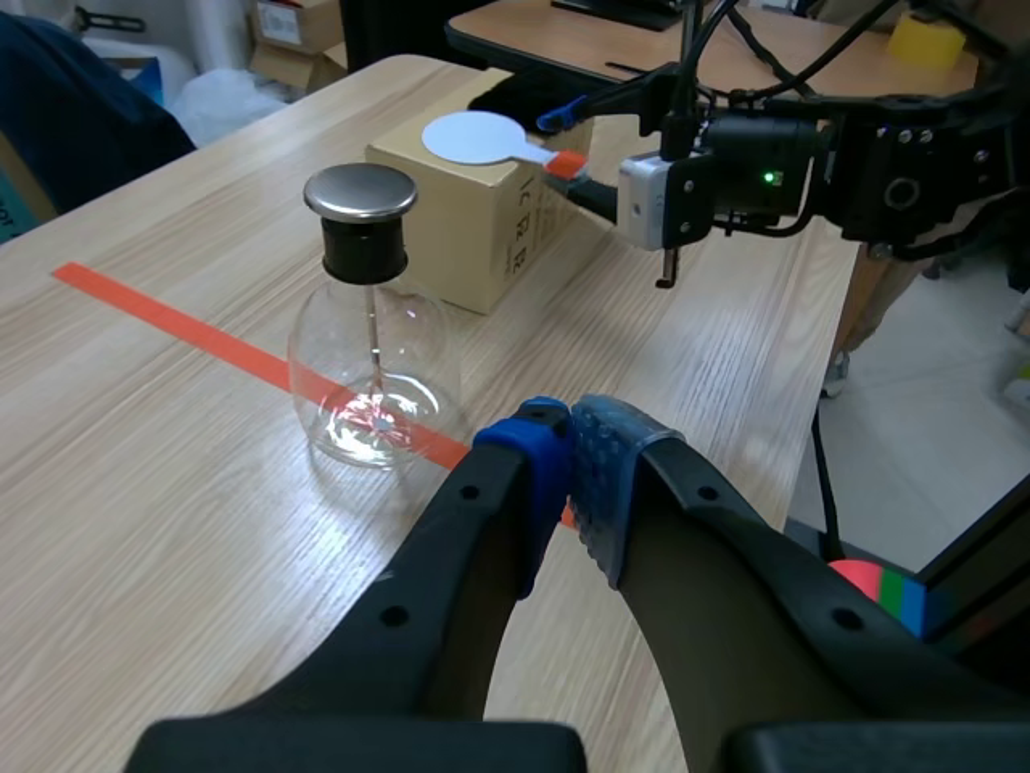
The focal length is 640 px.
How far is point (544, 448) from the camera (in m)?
0.107
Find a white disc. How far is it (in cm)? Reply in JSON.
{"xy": [462, 137], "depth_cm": 42.3}
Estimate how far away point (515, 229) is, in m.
0.448
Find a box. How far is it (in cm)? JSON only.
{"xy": [480, 224], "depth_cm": 40.9}
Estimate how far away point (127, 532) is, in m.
0.325
